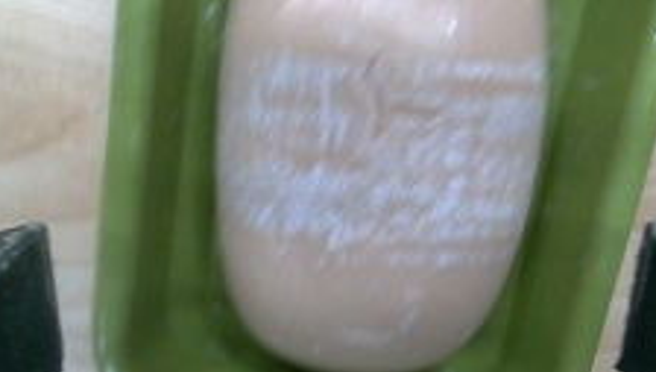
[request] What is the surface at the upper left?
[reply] It is a light surface with a wood grain.
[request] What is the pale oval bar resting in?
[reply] A green dish
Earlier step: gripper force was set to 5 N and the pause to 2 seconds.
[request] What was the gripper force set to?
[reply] 5 N
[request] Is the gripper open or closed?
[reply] The gripper is open.
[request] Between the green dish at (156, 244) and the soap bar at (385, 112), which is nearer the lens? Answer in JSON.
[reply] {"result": "soap bar"}
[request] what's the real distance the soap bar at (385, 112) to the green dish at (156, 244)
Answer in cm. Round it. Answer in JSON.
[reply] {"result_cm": 5}
